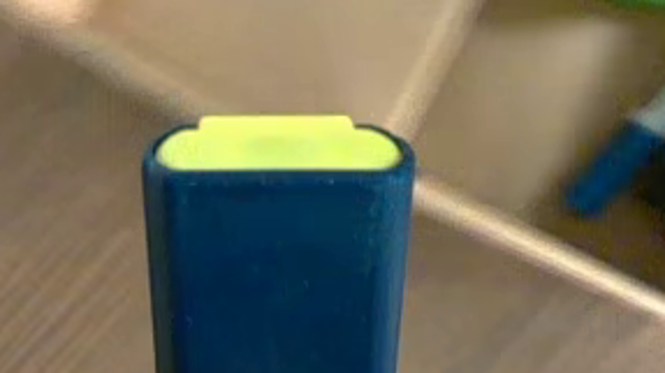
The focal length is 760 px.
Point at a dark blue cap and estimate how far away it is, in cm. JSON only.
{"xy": [274, 239], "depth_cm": 6.6}
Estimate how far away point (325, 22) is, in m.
0.213
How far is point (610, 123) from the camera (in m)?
0.286
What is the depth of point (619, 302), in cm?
29.4
